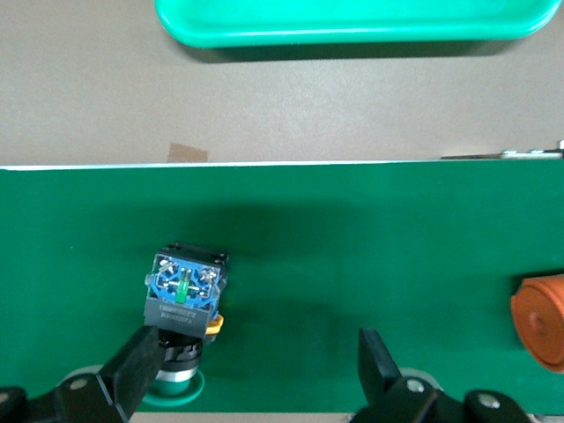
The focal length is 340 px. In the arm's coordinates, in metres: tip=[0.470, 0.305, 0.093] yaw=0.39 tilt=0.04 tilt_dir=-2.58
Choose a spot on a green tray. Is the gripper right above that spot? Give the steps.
Green tray: at (206, 24)
Going straight down, the gripper lands at: (266, 311)
Offset right in the picture ≈ -0.041 m
Offset up in the picture ≈ 0.178 m
Picture right, in the arm's axes = (cos(yaw), sin(yaw)) = (cos(0.39), sin(0.39)) = (0.925, 0.380)
Picture up, in the arm's axes = (-sin(yaw), cos(yaw)) = (-0.380, 0.925)
Move = offset right × picture right + offset up × picture up = -0.041 × (0.925, 0.380) + 0.178 × (-0.380, 0.925) = (-0.106, 0.149) m
Target = tip + move = (0.470, 0.305) + (-0.106, 0.149) = (0.364, 0.454) m
Distance to move = √((-0.106)² + 0.149²) = 0.183 m
Lined up (within 0.02 m)? 0.183 ≥ 0.02, so no
